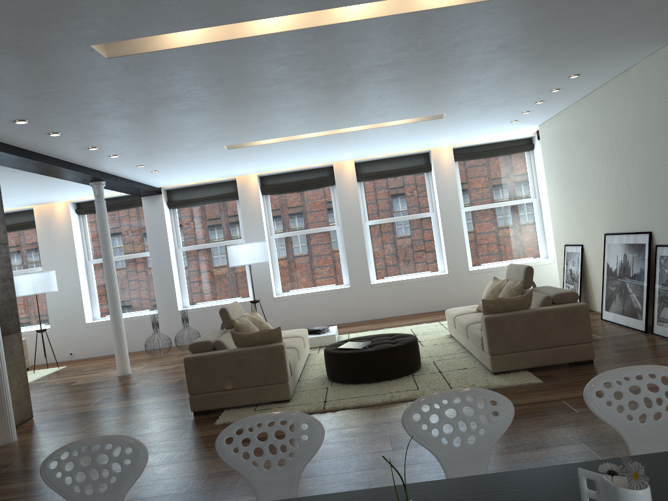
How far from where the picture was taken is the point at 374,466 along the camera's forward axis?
12.4 feet

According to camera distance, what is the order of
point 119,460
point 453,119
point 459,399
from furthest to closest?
point 453,119, point 459,399, point 119,460

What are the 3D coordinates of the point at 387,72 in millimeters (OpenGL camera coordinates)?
(499, 1655, -5365)

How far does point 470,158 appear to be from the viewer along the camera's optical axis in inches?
433

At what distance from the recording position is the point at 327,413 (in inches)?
202

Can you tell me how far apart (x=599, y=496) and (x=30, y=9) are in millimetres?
3524

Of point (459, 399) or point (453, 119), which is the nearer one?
point (459, 399)

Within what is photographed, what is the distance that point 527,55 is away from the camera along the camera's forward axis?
547cm

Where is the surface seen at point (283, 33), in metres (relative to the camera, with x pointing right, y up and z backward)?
(-0.36, 1.53, -4.07)

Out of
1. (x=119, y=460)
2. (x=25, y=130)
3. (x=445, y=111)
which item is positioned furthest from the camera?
(x=445, y=111)

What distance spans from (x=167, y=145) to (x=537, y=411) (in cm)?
524

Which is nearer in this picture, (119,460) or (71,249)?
(119,460)

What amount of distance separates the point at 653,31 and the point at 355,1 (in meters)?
3.20

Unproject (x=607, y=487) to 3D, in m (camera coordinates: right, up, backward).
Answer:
(0.55, -0.48, -1.17)

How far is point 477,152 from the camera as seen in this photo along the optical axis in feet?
35.9

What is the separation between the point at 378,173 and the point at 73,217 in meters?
5.90

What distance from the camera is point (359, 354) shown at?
593 centimetres

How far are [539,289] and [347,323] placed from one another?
510 cm

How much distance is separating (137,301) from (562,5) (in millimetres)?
9356

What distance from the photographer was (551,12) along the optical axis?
4402mm

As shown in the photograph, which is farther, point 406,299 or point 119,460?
point 406,299

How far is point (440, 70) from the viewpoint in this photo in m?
5.54

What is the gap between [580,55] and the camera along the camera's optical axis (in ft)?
18.8
